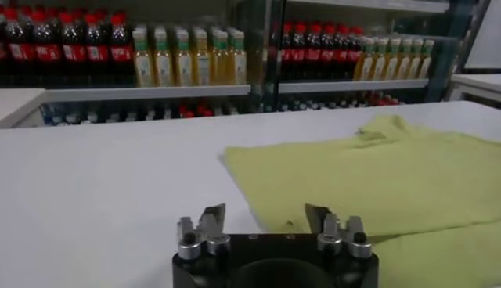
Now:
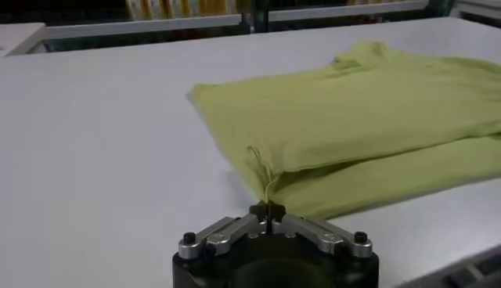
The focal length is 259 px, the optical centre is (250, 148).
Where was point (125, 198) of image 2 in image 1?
out of view
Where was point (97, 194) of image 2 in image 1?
out of view
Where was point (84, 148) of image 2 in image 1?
out of view
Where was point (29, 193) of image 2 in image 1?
out of view
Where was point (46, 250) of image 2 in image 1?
out of view
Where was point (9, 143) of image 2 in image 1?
out of view
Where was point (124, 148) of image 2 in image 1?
out of view
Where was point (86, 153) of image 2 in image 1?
out of view
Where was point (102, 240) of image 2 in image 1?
out of view
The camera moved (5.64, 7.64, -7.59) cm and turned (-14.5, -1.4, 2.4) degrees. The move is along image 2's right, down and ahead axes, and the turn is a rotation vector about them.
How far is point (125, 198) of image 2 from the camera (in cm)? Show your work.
In image 1: out of view, so can't triangulate
Depth ≈ 24.0 cm
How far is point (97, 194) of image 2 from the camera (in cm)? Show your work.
In image 1: out of view, so can't triangulate
Depth ≈ 24.3 cm
